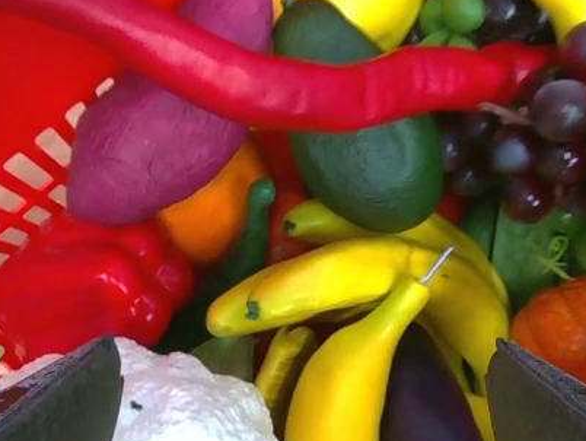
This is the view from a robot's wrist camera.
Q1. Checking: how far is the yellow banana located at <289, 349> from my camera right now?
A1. 25.9 centimeters.

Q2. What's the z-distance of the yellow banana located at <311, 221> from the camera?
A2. 27.4 centimeters.

